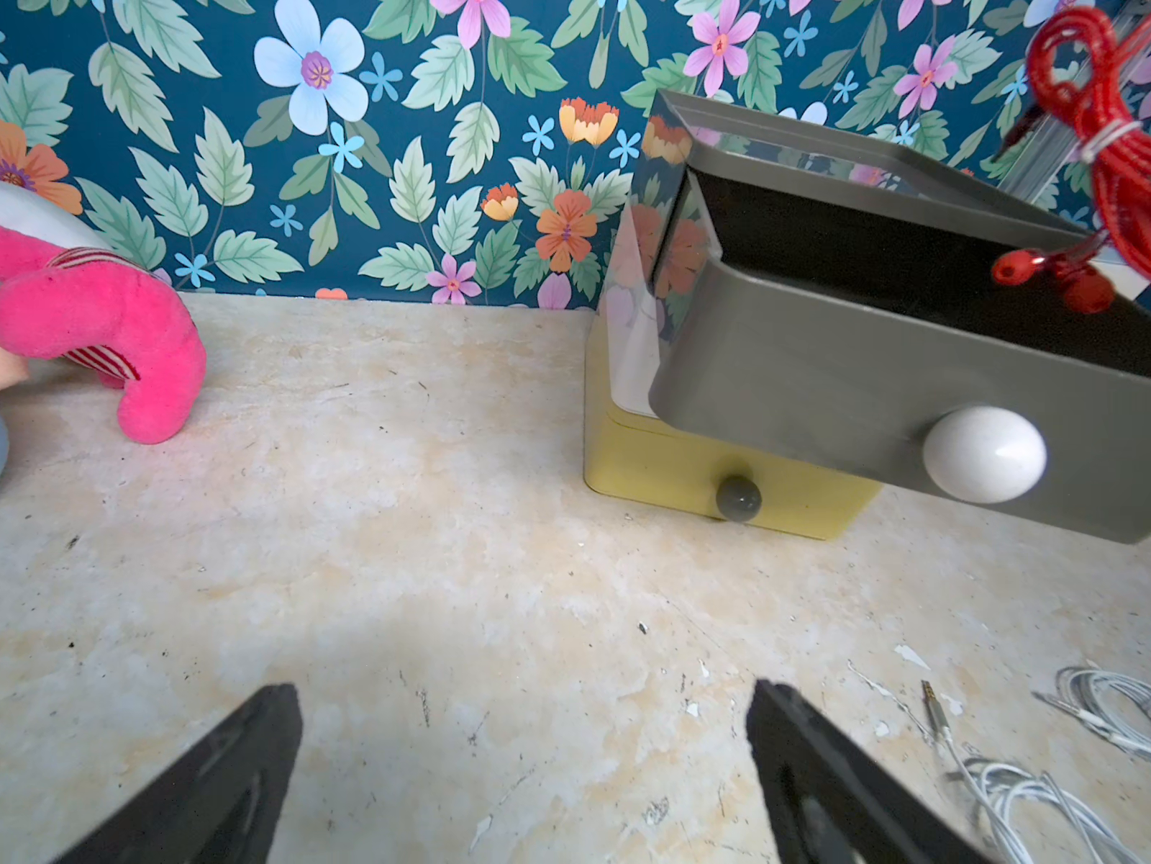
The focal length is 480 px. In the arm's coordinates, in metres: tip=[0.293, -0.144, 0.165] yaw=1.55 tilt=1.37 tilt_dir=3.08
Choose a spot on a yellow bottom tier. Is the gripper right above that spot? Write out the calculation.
Yellow bottom tier: at (649, 463)
Spot straight below the gripper: below the picture
Error right in the picture ≈ 0.101 m
Error up in the picture ≈ 0.205 m
Picture right, in the arm's axes = (cos(yaw), sin(yaw)) = (cos(1.55), sin(1.55)) = (0.021, 1.000)
Picture up, in the arm's axes = (-sin(yaw), cos(yaw)) = (-1.000, 0.021)
Move = error right × picture right + error up × picture up = 0.101 × (0.021, 1.000) + 0.205 × (-1.000, 0.021) = (-0.203, 0.105) m
New position = tip + move = (0.293, -0.144) + (-0.203, 0.105) = (0.090, -0.039) m
Length of the move = √((-0.203)² + 0.105²) = 0.229 m
Lined up (within 0.02 m)? 0.229 ≥ 0.02, so no
